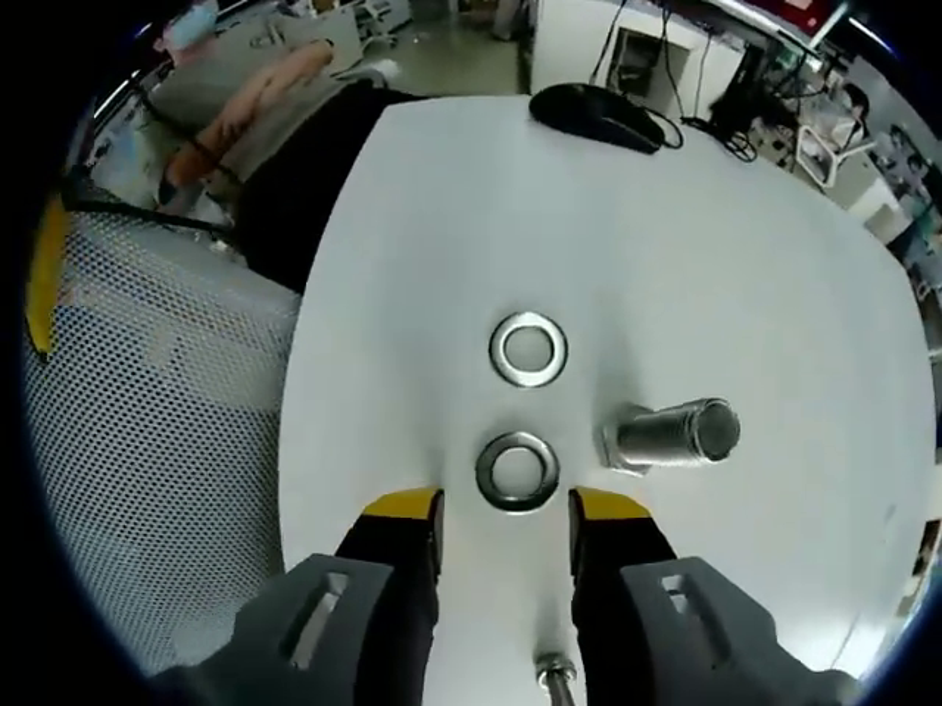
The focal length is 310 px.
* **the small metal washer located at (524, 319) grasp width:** 3.5 centimeters
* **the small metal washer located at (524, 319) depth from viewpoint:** 14.7 centimeters
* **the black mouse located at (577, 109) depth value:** 17.5 centimeters
